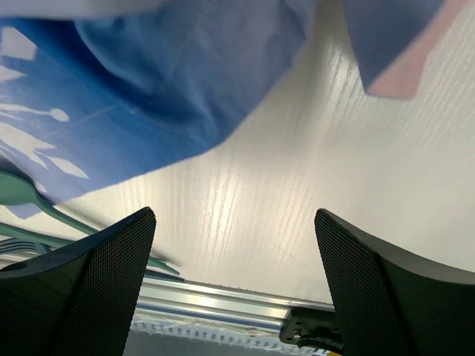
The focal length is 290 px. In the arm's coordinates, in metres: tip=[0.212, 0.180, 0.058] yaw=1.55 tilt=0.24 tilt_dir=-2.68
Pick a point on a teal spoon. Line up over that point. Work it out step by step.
Teal spoon: at (17, 192)
Spot straight below the gripper: (242, 160)
Error right in the picture ≈ -0.173 m
Error up in the picture ≈ -0.041 m
Picture right, in the arm's axes = (cos(yaw), sin(yaw)) = (cos(1.55), sin(1.55)) = (0.021, 1.000)
Picture up, in the arm's axes = (-sin(yaw), cos(yaw)) = (-1.000, 0.021)
Move = error right × picture right + error up × picture up = -0.173 × (0.021, 1.000) + (-0.041) × (-1.000, 0.021) = (0.037, -0.174) m
Target = tip + move = (0.212, 0.180) + (0.037, -0.174) = (0.249, 0.006) m
Length of the move = √(0.037² + (-0.174)²) = 0.178 m
Lined up to begin with (within 0.02 m)? 0.178 ≥ 0.02, so no
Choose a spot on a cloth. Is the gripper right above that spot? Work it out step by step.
Cloth: at (109, 100)
Spot straight below the gripper: (242, 160)
Error right in the picture ≈ -0.077 m
Error up in the picture ≈ 0.038 m
Picture right, in the arm's axes = (cos(yaw), sin(yaw)) = (cos(1.55), sin(1.55)) = (0.021, 1.000)
Picture up, in the arm's axes = (-sin(yaw), cos(yaw)) = (-1.000, 0.021)
Move = error right × picture right + error up × picture up = -0.077 × (0.021, 1.000) + 0.038 × (-1.000, 0.021) = (-0.040, -0.076) m
Target = tip + move = (0.212, 0.180) + (-0.040, -0.076) = (0.172, 0.104) m
Length of the move = √((-0.040)² + (-0.076)²) = 0.086 m
Lined up (within 0.02 m)? 0.086 ≥ 0.02, so no
